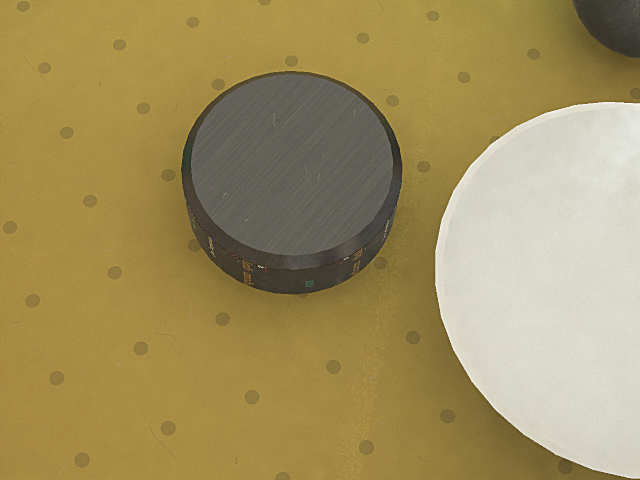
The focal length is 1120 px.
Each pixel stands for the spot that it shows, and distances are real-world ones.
> How far from the spot at pixel (616, 190) is the spot at pixel (209, 230)? Round it.
Roughly 17 centimetres.
> Along the viewing direction, how far away is the can located at (291, 181)? Round it.
Roughly 42 centimetres.
> What's the depth of the spot at pixel (616, 129) in this frame? Round it.
Roughly 44 centimetres.
> Compute the depth of the spot at pixel (209, 230) in camera coordinates. Round it.
Roughly 42 centimetres.
> Are the camera and the spot at pixel (223, 190) more than 80 centimetres apart? (Y/N)
N.
> What's the spatial distance between the can located at (291, 181) and the spot at pixel (616, 129)? Round it.
Roughly 13 centimetres.
> What's the range from the camera to the spot at pixel (360, 102)? Round it.
Roughly 44 centimetres.
